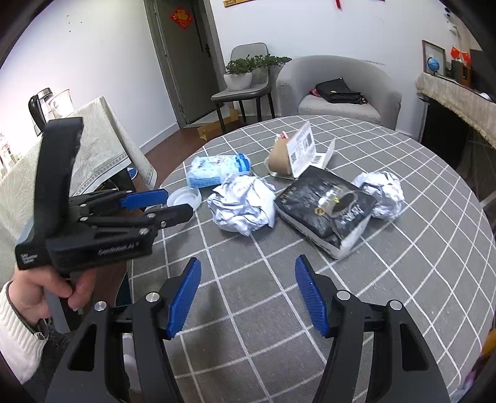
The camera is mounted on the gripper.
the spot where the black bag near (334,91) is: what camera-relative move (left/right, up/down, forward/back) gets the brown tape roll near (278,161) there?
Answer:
right by 519 mm, up by 689 mm, forward by 746 mm
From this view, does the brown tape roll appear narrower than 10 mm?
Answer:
nope
